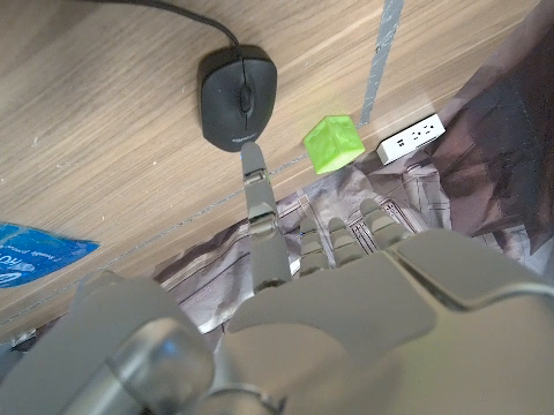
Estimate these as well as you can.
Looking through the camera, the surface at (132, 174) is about 10.3 in away.
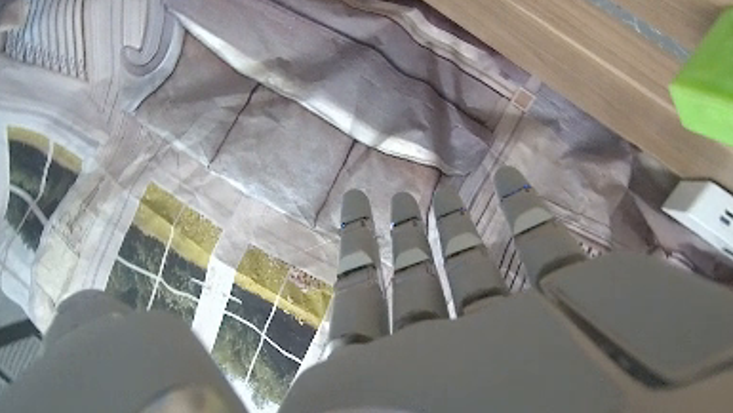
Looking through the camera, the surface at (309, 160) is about 25.9 in away.
